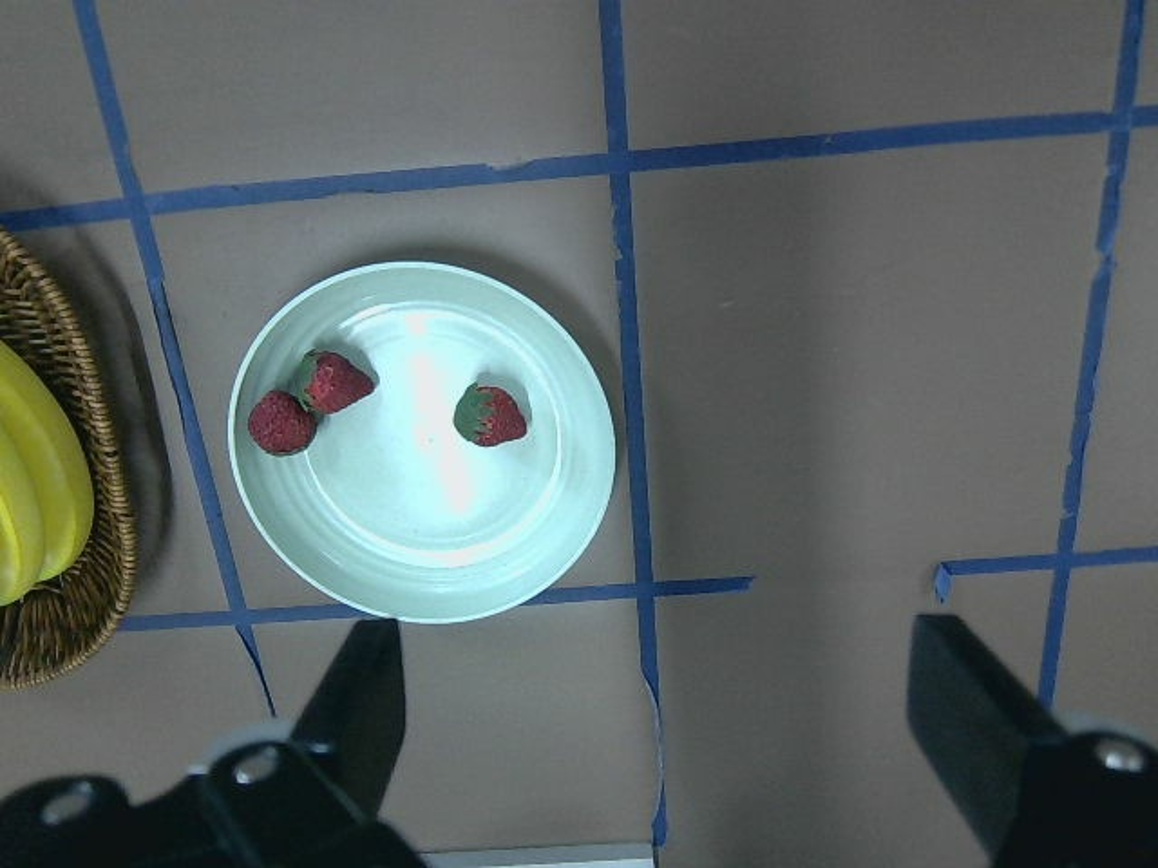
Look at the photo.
Does the part of the plate at [404, 519] fall inside the right half of the frame?
A: yes
B: no
Answer: B: no
Is this statement true or false: the plate at [404, 519] is larger than the strawberry at [489, 416] in real life?
A: false
B: true
Answer: B: true
If a slot were just wide enough for the strawberry at [489, 416] to pass through, could the plate at [404, 519] pass through it too?
A: yes
B: no
Answer: B: no
